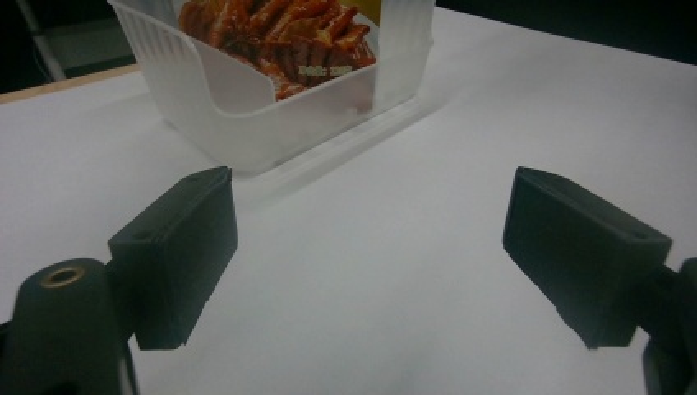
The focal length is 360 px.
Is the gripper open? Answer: Yes, its two jaws are spread apart.
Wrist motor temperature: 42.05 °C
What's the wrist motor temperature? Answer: 42.05 °C
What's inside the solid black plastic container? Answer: The container is actually translucent white, and a package with a picture of reddish-orange food is in it.
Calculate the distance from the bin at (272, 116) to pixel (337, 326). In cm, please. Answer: 13.5
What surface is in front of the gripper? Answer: A plain white tabletop
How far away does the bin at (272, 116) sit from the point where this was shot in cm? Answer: 22.6
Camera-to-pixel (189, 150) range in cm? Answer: 26.9
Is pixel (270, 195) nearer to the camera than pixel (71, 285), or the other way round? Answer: pixel (71, 285)
